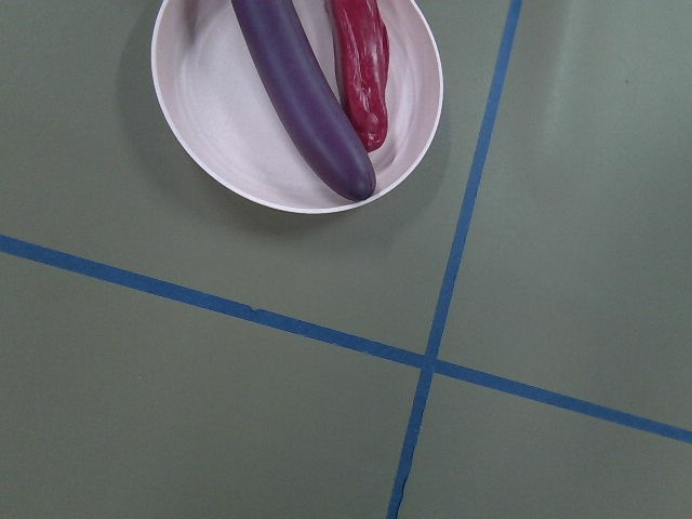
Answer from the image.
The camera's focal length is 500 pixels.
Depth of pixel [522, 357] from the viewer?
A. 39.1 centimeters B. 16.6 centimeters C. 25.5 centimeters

A.

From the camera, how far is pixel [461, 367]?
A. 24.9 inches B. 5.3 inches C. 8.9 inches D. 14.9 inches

D.

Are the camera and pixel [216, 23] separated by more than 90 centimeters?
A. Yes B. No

B.

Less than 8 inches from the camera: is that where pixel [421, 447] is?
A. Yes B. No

B.

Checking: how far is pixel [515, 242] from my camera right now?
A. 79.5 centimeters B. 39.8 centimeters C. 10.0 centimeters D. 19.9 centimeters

B.

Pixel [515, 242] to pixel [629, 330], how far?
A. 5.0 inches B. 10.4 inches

A.

